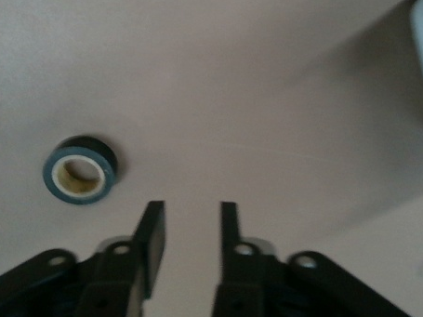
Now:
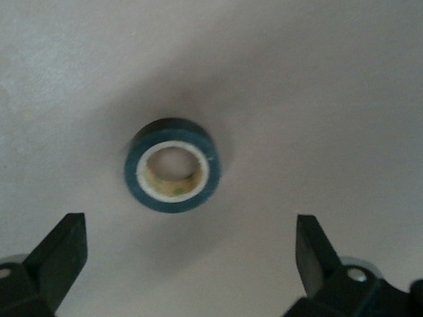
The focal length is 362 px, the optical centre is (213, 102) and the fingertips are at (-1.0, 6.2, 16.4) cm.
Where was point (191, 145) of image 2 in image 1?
[93, 160]
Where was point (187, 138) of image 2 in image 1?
[91, 155]
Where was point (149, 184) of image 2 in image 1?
[60, 182]
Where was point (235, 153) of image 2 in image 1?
[128, 169]
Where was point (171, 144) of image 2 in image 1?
[78, 157]
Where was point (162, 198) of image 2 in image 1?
[68, 193]
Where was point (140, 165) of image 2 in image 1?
[55, 168]
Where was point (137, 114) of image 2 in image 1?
[60, 130]
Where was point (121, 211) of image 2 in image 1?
[42, 197]
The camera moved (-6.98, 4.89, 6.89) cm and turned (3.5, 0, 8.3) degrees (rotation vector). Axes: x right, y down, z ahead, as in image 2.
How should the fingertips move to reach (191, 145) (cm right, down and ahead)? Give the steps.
Same point in image 1: (93, 160)
Lens distortion: small
Without the rotation = (93, 160) rotated by (-3.5, 0, -8.3) degrees = (103, 200)
Shift in x = 103 - 191 = -88 px
Pixels from centre = 103 - 213 = -110 px
Depth = (focal length · move right - pixels from centre · move ahead) / shift = (362 · (-6.98) - (-110) · 6.89) / (-88) = (-2526.76 - (-757.9)) / (-88) = -1768.86 / (-88) = 20.1 cm
Right of the camera = (x - centre x) · depth / focal length = (191 - 213) · 20.1 / 362 = -1.2 cm
Down from the camera = (y - centre y) · depth / focal length = (145 - 102) · 20.1 / 362 = 2.4 cm
From the fingertips = (right, down, depth) - fingertips = (-1.2, 2.4, 20.1) - (-1.0, 6.2, 16.4) = (-0.2, -3.8, 3.7) cm
Between the fingers? no
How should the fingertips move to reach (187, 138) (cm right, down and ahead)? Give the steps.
Same point in image 1: (91, 155)
Lens distortion: small
Without the rotation = (91, 155) rotated by (-3.5, 0, -8.3) degrees = (100, 195)
Shift in x = 100 - 187 = -87 px
Pixels from centre = 100 - 213 = -113 px
Depth = (focal length · move right - pixels from centre · move ahead) / shift = (362 · (-6.98) - (-113) · 6.89) / (-87) = (-2526.76 - (-778.57)) / (-87) = -1748.19 / (-87) = 20.1 cm
Right of the camera = (x - centre x) · depth / focal length = (187 - 213) · 20.1 / 362 = -1.4 cm
Down from the camera = (y - centre y) · depth / focal length = (138 - 102) · 20.1 / 362 = 2.0 cm
From the fingertips = (right, down, depth) - fingertips = (-1.4, 2.0, 20.1) - (-1.0, 6.2, 16.4) = (-0.4, -4.2, 3.7) cm
Between the fingers? no
